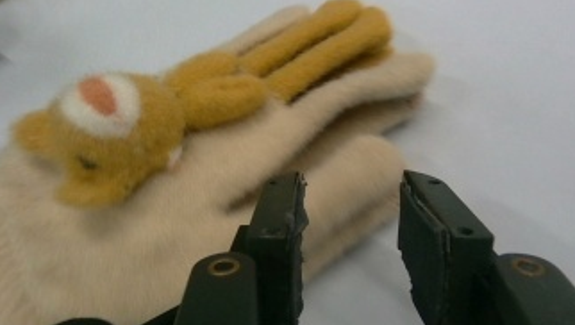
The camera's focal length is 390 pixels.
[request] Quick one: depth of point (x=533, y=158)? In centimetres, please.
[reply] About 13.7 centimetres from the camera.
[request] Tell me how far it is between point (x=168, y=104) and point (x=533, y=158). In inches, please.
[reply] They're about 5.2 inches apart.
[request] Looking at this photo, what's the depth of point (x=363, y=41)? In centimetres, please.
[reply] Close to 15.4 centimetres.
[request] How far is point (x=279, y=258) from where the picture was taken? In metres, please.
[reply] Point (x=279, y=258) sits about 0.072 metres away.
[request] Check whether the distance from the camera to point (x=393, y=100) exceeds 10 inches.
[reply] no
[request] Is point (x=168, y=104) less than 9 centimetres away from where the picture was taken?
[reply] no
